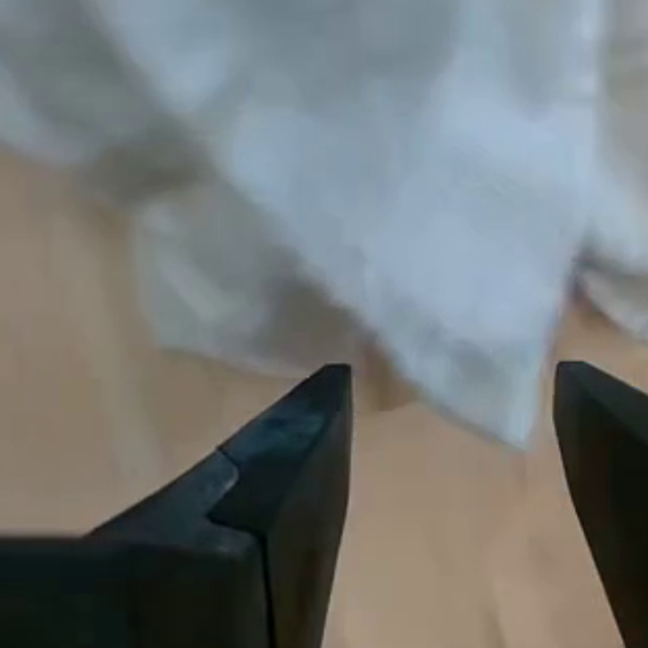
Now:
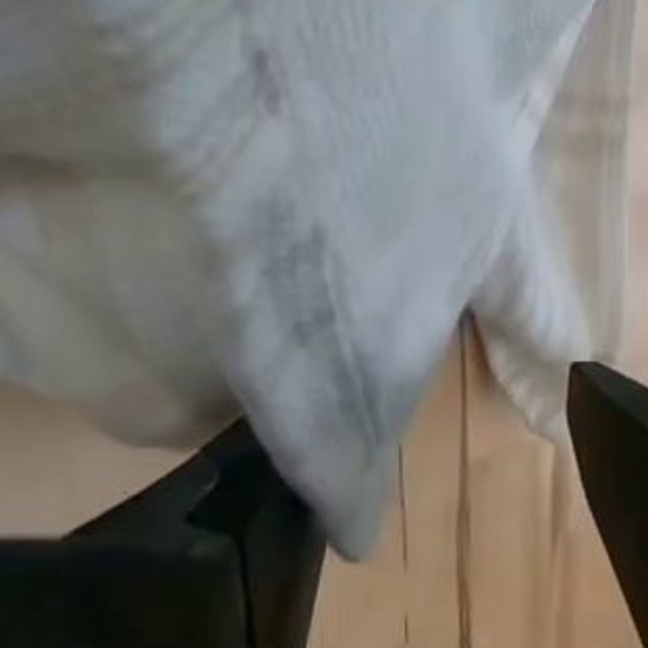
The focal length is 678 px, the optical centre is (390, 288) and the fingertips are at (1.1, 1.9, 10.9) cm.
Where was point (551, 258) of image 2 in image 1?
[621, 194]
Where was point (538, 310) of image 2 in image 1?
[615, 238]
